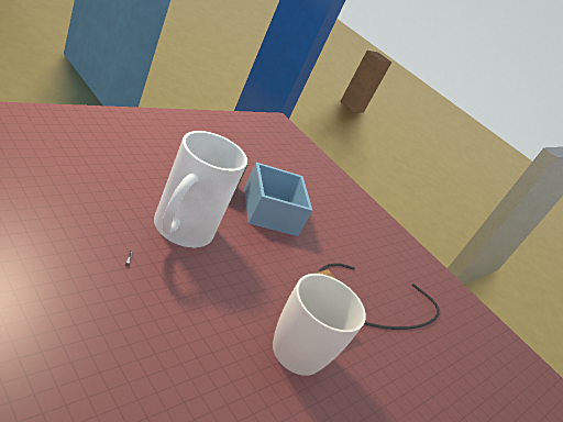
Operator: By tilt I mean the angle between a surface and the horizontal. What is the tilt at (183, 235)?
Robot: Approximately 89°.
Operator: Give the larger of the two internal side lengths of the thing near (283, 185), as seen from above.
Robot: Approximately 7.1 cm.
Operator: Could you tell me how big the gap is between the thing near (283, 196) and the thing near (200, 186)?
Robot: Approximately 5.5 cm.
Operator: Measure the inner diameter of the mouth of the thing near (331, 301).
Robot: Approximately 6.6 cm.
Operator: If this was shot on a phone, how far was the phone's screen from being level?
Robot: Approximately 59°.
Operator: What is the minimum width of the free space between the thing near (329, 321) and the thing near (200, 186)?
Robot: Approximately 12.4 cm.
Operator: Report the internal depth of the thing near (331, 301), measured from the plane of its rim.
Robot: Approximately 7.2 cm.
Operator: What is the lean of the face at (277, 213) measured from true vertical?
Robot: Approximately 0°.
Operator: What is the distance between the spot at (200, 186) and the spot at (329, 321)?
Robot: Approximately 18.8 cm.
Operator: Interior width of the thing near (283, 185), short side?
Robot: Approximately 6.1 cm.
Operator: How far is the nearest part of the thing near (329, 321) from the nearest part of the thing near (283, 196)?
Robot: Approximately 15.7 cm.
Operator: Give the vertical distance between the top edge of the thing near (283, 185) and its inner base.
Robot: Approximately 4.0 cm.
